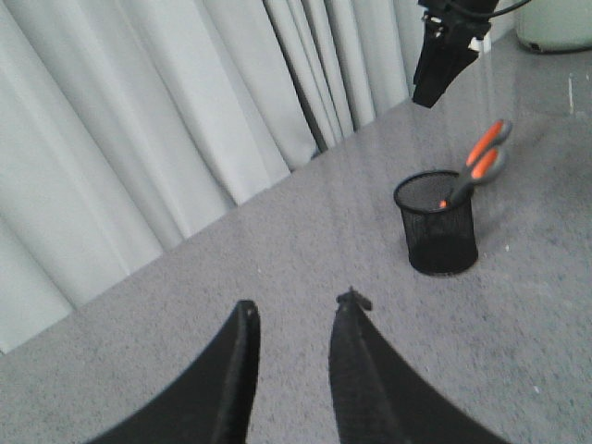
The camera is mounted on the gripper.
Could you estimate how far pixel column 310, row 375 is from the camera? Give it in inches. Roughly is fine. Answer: 19in
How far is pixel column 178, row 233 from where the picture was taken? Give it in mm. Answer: 781mm
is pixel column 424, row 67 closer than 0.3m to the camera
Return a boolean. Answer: false
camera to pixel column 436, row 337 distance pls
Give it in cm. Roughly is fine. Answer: 48cm
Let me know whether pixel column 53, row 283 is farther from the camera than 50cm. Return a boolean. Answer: true
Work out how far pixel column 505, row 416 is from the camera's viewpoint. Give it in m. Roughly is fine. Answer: 0.39m
